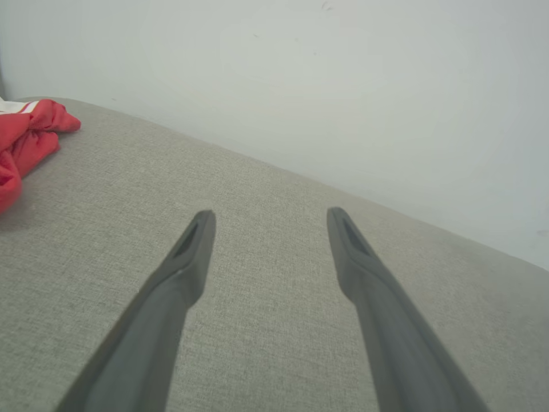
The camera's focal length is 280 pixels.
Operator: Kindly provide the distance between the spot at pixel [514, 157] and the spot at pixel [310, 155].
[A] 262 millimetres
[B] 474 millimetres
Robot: B
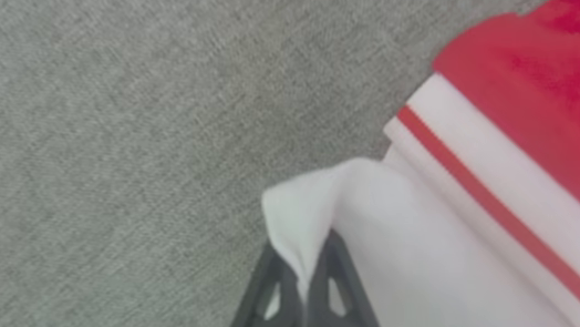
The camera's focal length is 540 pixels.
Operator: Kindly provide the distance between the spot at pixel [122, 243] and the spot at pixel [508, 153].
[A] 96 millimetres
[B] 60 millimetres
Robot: A
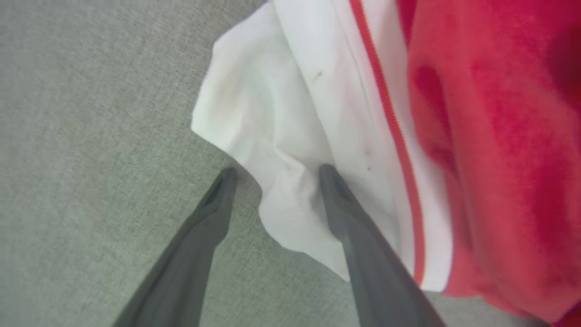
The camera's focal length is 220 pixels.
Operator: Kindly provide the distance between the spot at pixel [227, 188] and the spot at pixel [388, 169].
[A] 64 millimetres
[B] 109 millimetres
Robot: A
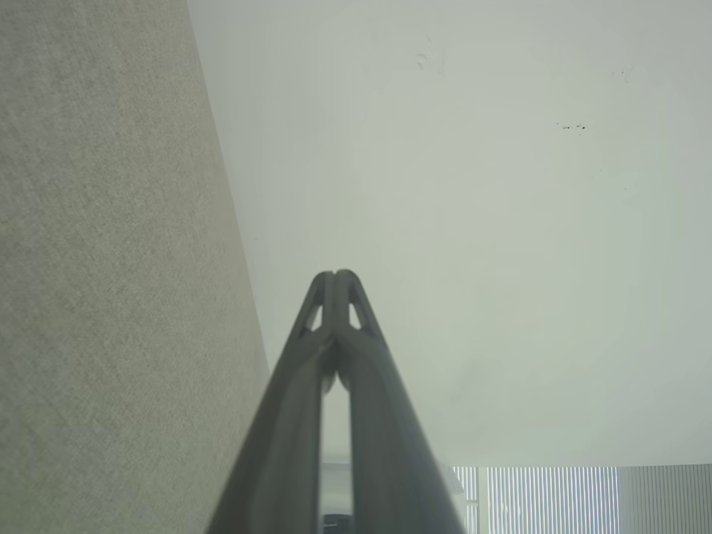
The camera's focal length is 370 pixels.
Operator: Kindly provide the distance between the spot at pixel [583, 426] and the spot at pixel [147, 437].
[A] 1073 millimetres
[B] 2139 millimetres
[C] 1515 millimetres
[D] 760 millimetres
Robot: A
